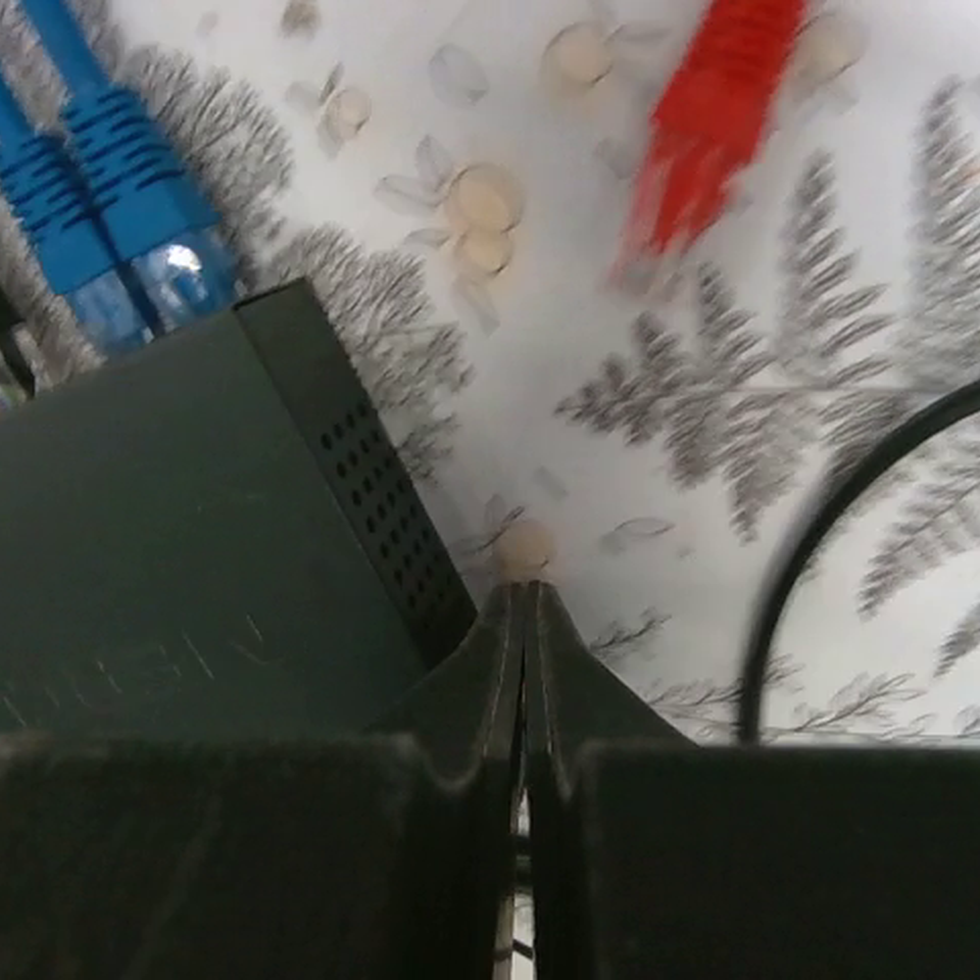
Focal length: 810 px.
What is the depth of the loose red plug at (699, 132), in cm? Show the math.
Actual size ≈ 1.5 cm
Opposite edges: (650, 115), (756, 152)
Apparent size = √((756 - 650)² + (152 - 115)²) = 112 px
Depth = focal length × actual size / apparent size = 810 × 1.5 / 112 = 10.8 cm
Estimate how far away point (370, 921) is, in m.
0.031
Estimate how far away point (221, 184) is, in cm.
12.9
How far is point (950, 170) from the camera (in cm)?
10.9
